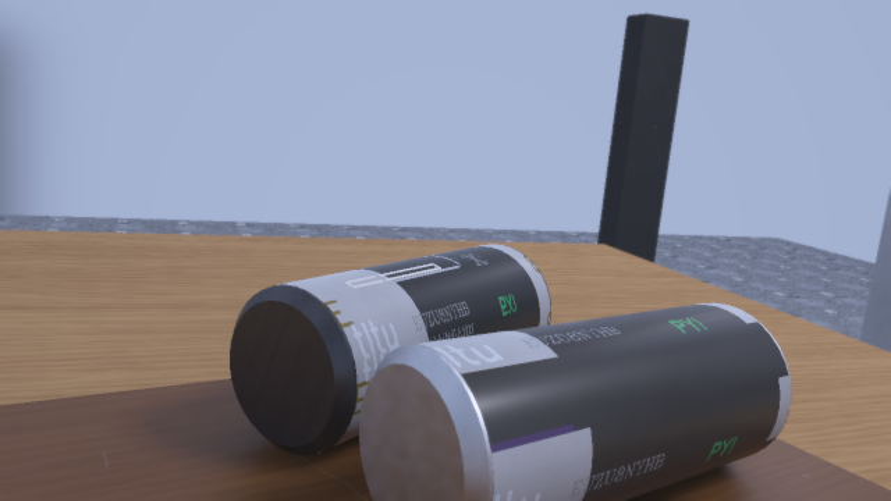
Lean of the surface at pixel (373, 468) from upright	0 deg
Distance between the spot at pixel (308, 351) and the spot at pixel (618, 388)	8.9 cm
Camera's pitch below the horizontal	11 deg
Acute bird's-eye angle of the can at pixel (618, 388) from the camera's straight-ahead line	52 deg
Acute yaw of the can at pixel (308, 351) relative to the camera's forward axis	33 deg
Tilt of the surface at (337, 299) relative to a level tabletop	25 deg
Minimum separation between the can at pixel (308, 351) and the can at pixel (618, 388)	1.2 cm
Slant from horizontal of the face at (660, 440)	85 deg
